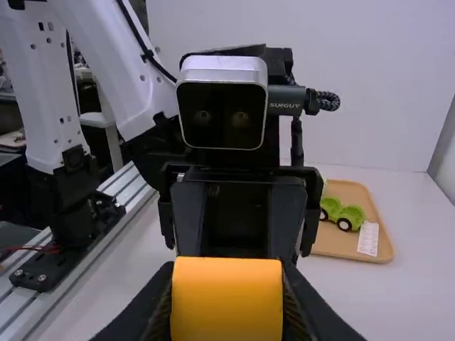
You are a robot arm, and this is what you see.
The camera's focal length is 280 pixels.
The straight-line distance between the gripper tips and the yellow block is 0.015 metres.
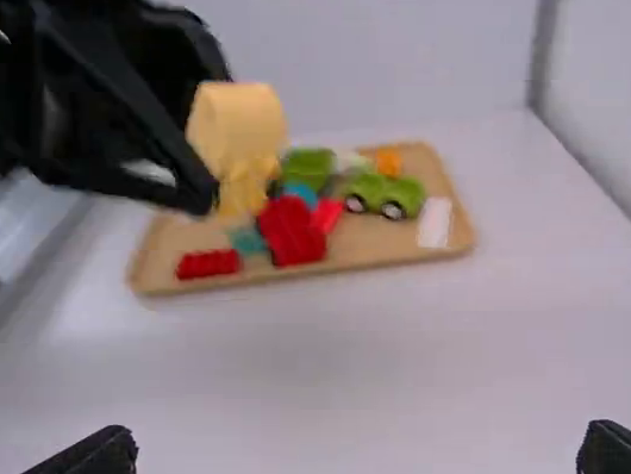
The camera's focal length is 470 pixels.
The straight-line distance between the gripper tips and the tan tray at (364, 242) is 0.437 metres.
